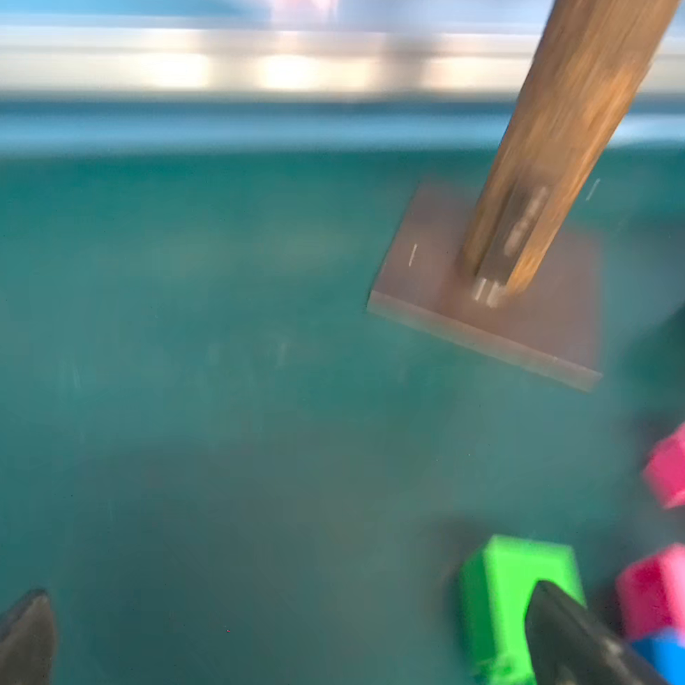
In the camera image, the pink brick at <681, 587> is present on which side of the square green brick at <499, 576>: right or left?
right
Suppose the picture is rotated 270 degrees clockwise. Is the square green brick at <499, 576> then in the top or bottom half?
top
